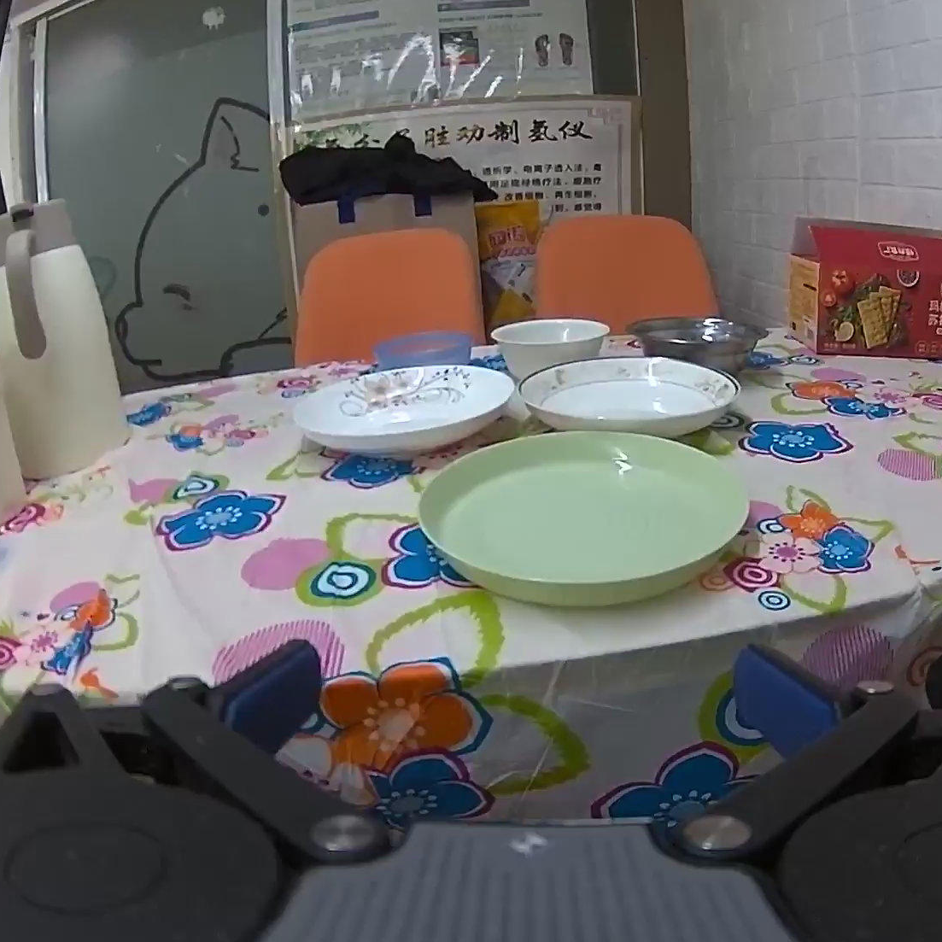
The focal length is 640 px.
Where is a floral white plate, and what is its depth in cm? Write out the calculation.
Location: (664, 396)
Edge pixels: (519, 387), (733, 402)
Span in pixels = √((733 - 519)² + (402 - 387)²) = 215 px
Actual span ≈ 17.2 cm
Depth = focal length · actual span / span in pixels = 640 · 17.2 / 215 = 51.2 cm
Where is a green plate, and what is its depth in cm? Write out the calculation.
Location: (564, 520)
Edge pixels: (419, 519), (745, 519)
Span in pixels = 745 - 419 = 326 px
Actual span ≈ 17.4 cm
Depth = focal length · actual span / span in pixels = 640 · 17.4 / 326 = 34.2 cm
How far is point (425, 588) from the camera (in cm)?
30.6
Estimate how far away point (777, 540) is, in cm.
32.7
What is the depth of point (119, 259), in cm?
144.1
